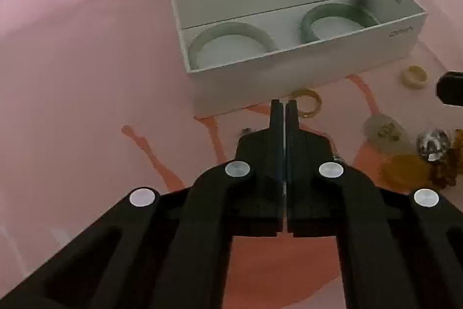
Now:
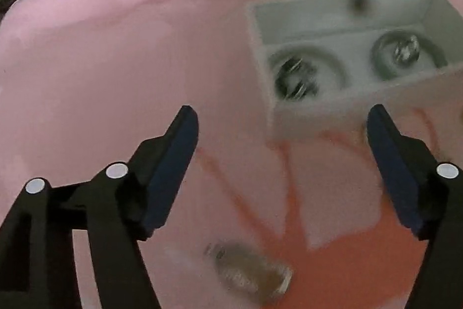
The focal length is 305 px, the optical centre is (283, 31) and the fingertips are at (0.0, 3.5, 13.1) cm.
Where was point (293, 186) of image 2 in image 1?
[221, 156]
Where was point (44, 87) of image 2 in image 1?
out of view
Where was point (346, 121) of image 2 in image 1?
[274, 92]
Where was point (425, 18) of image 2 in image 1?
out of view
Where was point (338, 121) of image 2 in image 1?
[266, 92]
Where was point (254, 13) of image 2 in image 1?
out of view
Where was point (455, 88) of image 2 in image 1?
[392, 52]
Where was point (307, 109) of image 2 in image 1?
[233, 83]
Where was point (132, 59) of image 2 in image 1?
[74, 53]
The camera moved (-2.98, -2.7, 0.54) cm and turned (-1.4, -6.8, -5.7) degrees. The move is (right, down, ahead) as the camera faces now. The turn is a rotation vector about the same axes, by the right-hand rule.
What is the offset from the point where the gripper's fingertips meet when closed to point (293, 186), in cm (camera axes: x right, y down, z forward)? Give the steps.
Same point in image 1: (221, 156)
Lens distortion: too large to triangulate
Estimated depth ~ 17.5 cm
Right of the camera ~ 0.6 cm
Down from the camera ~ 9.8 cm
Offset = (right, down, depth) - fingertips = (0.6, 9.8, 17.5) - (0.0, 3.5, 13.1) = (0.6, 6.3, 4.4) cm
Between the fingers? no
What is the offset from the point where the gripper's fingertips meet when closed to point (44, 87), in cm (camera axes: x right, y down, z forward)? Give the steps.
Same point in image 1: out of view, so can't triangulate
Estimated depth ~ 19.7 cm
Right of the camera ~ -20.4 cm
Down from the camera ~ 4.8 cm
Offset = (right, down, depth) - fingertips = (-20.4, 4.8, 19.7) - (0.0, 3.5, 13.1) = (-20.4, 1.3, 6.6) cm
Between the fingers? no
